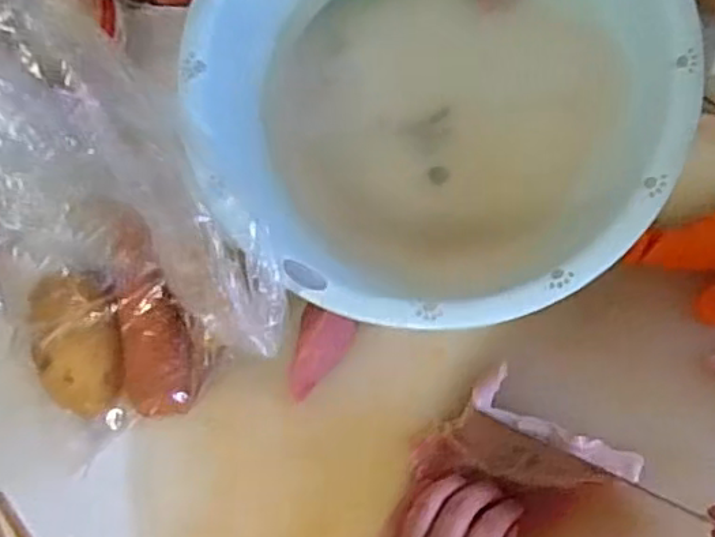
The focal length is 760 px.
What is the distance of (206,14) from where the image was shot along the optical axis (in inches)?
19.81

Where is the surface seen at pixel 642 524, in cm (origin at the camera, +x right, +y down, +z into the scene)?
(20.0, 18.0, 50.8)

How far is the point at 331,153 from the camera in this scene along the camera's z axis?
1.834 feet

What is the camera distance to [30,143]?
0.483m

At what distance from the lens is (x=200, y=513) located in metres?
0.573

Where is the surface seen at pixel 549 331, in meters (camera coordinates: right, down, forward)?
(0.138, 0.046, 0.532)

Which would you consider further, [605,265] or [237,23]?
[237,23]

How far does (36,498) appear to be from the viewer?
0.609 meters

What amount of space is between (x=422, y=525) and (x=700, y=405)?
0.212 m

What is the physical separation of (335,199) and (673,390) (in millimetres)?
273

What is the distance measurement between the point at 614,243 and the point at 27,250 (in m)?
0.358

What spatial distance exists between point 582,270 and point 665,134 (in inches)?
3.85

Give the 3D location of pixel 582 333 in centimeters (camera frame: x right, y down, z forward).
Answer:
(16.2, 4.7, 52.8)

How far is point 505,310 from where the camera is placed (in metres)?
0.442

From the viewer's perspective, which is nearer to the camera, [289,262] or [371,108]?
[289,262]

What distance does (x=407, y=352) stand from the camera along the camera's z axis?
0.544 m

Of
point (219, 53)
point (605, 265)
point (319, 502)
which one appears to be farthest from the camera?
point (319, 502)

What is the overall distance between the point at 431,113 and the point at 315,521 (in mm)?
311

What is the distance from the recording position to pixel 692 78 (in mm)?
436

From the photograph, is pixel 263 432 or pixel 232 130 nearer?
pixel 232 130

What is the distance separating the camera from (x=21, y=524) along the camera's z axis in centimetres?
60.8

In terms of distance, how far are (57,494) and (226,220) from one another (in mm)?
269

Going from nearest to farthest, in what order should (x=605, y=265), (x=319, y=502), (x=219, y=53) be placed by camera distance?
1. (x=605, y=265)
2. (x=219, y=53)
3. (x=319, y=502)
